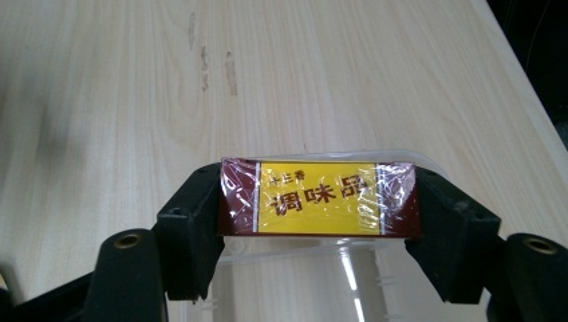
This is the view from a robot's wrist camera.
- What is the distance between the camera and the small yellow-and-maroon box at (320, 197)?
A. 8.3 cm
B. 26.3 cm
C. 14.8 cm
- A
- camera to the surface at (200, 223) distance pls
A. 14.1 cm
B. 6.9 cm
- B
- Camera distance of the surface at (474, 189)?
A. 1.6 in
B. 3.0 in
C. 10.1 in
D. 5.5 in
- C
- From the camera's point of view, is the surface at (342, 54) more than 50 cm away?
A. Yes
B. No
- B
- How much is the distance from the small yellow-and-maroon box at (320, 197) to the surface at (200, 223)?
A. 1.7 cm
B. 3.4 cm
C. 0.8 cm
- B
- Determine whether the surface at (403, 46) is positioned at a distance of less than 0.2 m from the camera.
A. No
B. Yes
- A
